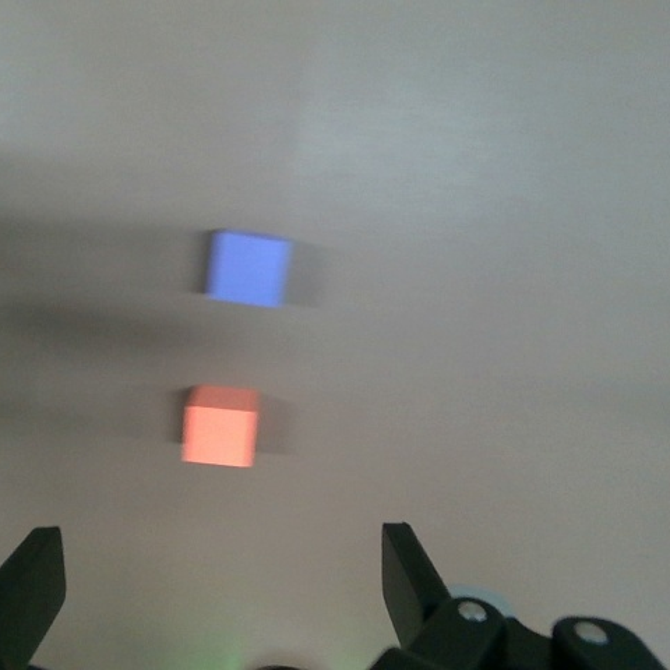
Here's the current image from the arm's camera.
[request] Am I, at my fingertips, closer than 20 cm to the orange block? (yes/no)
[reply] no
